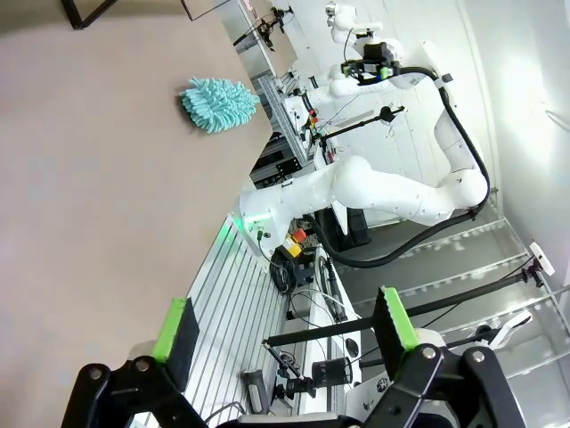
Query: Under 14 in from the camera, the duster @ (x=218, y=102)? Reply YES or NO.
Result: NO
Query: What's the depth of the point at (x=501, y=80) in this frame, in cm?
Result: 261.9
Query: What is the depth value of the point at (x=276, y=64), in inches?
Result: 69.8
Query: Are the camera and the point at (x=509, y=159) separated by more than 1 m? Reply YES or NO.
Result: YES
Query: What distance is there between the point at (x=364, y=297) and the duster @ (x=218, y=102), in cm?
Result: 336.5
